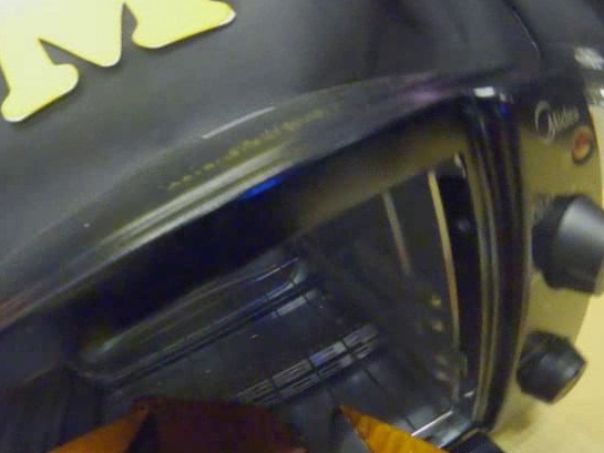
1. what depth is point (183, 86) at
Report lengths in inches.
17 in
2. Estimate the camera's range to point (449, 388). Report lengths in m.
0.15 m
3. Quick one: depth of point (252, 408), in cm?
14 cm
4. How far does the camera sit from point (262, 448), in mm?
121 mm
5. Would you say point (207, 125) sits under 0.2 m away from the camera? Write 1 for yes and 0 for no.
0
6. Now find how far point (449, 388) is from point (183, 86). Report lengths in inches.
19 in
